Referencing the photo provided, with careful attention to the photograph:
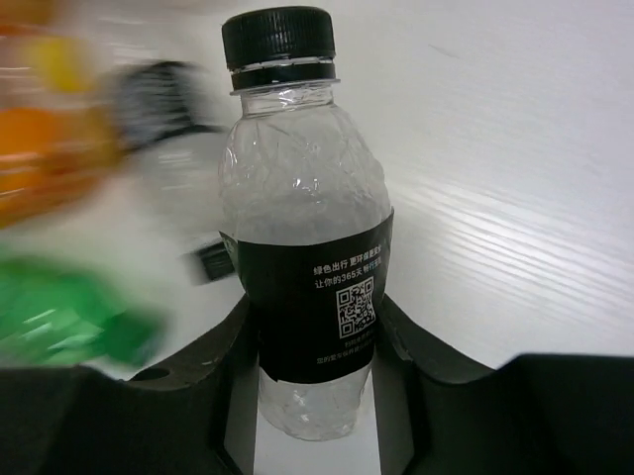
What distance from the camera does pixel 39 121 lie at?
21.7 centimetres

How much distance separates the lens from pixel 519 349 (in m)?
0.21

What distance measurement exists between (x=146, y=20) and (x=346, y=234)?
25.9cm

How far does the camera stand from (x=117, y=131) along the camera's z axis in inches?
8.64

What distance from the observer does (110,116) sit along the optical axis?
0.22 metres

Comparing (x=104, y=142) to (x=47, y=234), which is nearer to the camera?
(x=104, y=142)

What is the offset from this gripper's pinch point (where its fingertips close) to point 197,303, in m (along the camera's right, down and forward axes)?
(-0.078, 0.018, 0.103)

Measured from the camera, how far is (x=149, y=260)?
260 millimetres

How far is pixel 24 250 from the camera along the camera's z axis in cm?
28.6

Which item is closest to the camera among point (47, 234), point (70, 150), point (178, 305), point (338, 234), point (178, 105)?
point (338, 234)

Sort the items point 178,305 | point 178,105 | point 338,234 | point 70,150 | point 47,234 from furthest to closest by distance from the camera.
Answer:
1. point 47,234
2. point 178,305
3. point 70,150
4. point 178,105
5. point 338,234

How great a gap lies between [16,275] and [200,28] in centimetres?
19.5

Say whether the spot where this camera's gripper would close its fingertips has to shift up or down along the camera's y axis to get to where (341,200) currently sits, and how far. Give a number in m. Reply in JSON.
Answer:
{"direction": "up", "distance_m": 0.033}

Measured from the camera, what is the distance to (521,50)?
21.0 cm

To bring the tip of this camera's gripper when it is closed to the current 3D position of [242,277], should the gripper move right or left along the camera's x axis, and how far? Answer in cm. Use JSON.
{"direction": "left", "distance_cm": 2.1}

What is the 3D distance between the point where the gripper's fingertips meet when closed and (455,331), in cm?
10.3

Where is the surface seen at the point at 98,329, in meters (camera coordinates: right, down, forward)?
(-0.127, 0.051, 0.220)

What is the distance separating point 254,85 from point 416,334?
0.252 feet

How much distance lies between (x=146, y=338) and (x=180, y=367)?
0.522ft

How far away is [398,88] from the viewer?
225 mm

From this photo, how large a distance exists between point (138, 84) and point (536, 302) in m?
0.24

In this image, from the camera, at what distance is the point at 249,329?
105 millimetres

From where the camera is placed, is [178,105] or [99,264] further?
[99,264]

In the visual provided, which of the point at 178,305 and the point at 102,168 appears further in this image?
the point at 178,305

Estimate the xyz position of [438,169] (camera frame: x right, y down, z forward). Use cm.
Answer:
(6.6, -4.0, 21.9)

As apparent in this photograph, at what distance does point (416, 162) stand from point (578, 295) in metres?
0.11

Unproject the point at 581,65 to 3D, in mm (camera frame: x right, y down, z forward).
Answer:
(137, -92, 203)
